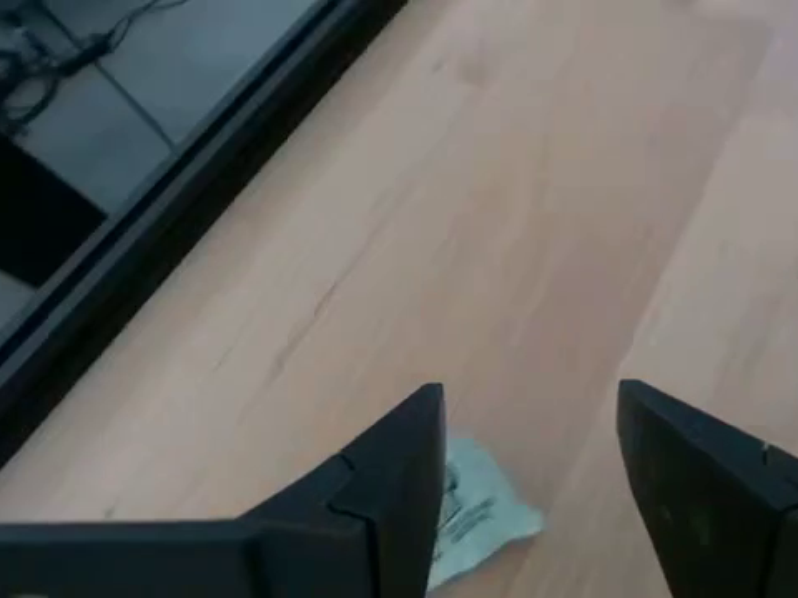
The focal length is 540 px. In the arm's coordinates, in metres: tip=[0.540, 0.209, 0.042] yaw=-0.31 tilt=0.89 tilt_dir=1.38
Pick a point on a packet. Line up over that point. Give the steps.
Packet: at (472, 515)
Spot straight below the gripper: (536, 445)
Offset right in the image ≈ -0.017 m
Offset up in the image ≈ -0.017 m
Image right, in the arm's axes = (cos(yaw), sin(yaw)) = (cos(-0.31), sin(-0.31)) = (0.952, -0.305)
Image up, in the arm's axes = (-sin(yaw), cos(yaw)) = (0.305, 0.952)
Move = offset right × image right + offset up × image up = -0.017 × (0.952, -0.305) + (-0.017) × (0.305, 0.952) = (-0.021, -0.011) m
Goal = tip + move = (0.540, 0.209) + (-0.021, -0.011) = (0.519, 0.198) m
Distance to move = √((-0.021)² + (-0.011)²) = 0.024 m
Already lined up (within 0.02 m)? 0.024 ≥ 0.02, so no
